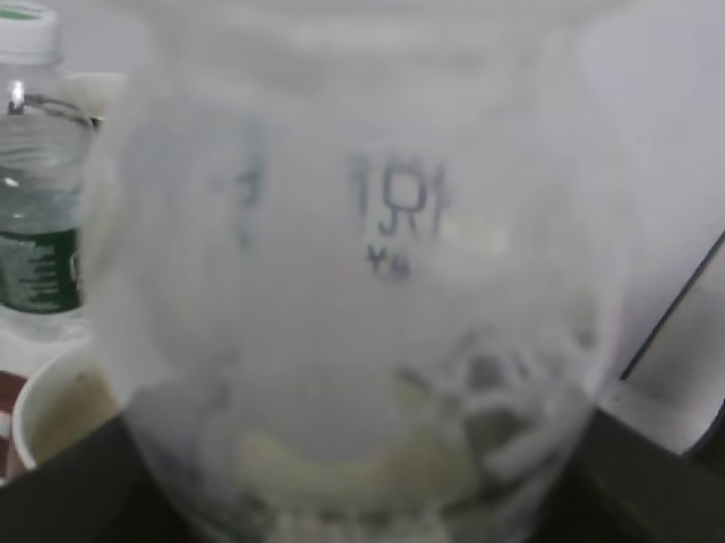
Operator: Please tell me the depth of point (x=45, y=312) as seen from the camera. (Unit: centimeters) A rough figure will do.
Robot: ~29 centimetres
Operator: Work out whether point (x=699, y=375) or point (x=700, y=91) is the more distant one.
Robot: point (x=699, y=375)
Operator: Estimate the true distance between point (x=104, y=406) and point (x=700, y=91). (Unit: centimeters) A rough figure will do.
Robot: ~31 centimetres
